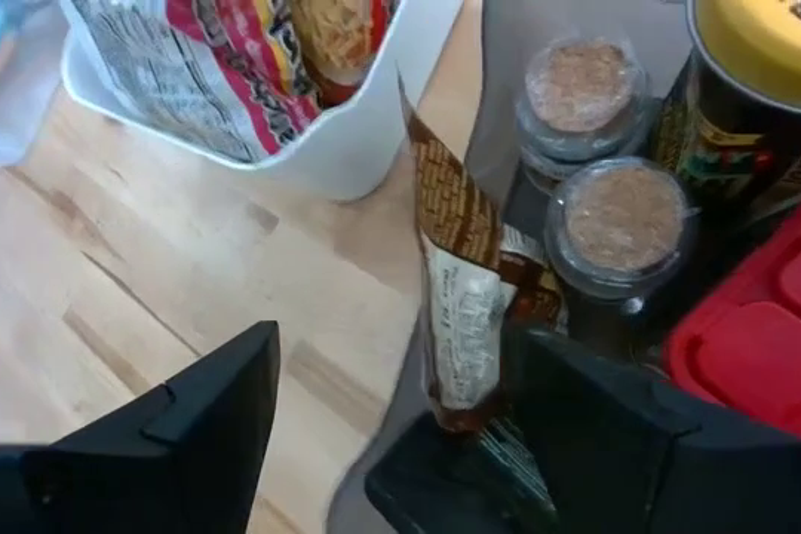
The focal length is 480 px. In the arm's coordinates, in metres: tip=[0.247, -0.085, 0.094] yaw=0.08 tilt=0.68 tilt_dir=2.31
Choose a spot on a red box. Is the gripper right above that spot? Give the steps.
Red box: pixel (757, 349)
Spot straight below the gripper: (424, 345)
Gap right in the image ~ 0.069 m
Gap up in the image ~ -0.001 m
Image right, in the arm's axes = (cos(yaw), sin(yaw)) = (cos(0.08), sin(0.08)) = (0.997, 0.080)
Image up, in the arm's axes = (-sin(yaw), cos(yaw)) = (-0.080, 0.997)
Move = gap right * image right + gap up * image up = 0.069 * (0.997, 0.080) + (-0.001) * (-0.080, 0.997) = (0.069, 0.005) m
Target = tip + move = (0.247, -0.085) + (0.069, 0.005) = (0.316, -0.080) m
Length of the move = sqrt(0.069**2 + 0.005**2) = 0.069 m
Lined up (within 0.02 m)? 0.069 >= 0.02, so no
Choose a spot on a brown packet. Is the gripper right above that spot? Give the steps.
Brown packet: pixel (460, 282)
Spot straight below the gripper: (424, 345)
Gap right in the image ~ 0.011 m
Gap up in the image ~ 0.016 m
Image right, in the arm's axes = (cos(yaw), sin(yaw)) = (cos(0.08), sin(0.08)) = (0.997, 0.080)
Image up, in the arm's axes = (-sin(yaw), cos(yaw)) = (-0.080, 0.997)
Move = gap right * image right + gap up * image up = 0.011 * (0.997, 0.080) + 0.016 * (-0.080, 0.997) = (0.010, 0.017) m
Target = tip + move = (0.247, -0.085) + (0.010, 0.017) = (0.257, -0.068) m
Length of the move = sqrt(0.010**2 + 0.017**2) = 0.01972 m
Lined up (within 0.02 m)? 0.01972 < 0.02, so yes
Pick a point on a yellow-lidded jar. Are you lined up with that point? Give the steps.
Yellow-lidded jar: pixel (767, 60)
Spot straight below the gripper: (424, 345)
Gap right in the image ~ 0.070 m
Gap up in the image ~ 0.049 m
Image right, in the arm's axes = (cos(yaw), sin(yaw)) = (cos(0.08), sin(0.08)) = (0.997, 0.080)
Image up, in the arm's axes = (-sin(yaw), cos(yaw)) = (-0.080, 0.997)
Move = gap right * image right + gap up * image up = 0.070 * (0.997, 0.080) + 0.049 * (-0.080, 0.997) = (0.066, 0.054) m
Target = tip + move = (0.247, -0.085) + (0.066, 0.054) = (0.313, -0.031) m
Length of the move = sqrt(0.066**2 + 0.054**2) = 0.085 m
Lined up (within 0.02 m)? 0.085 >= 0.02, so no
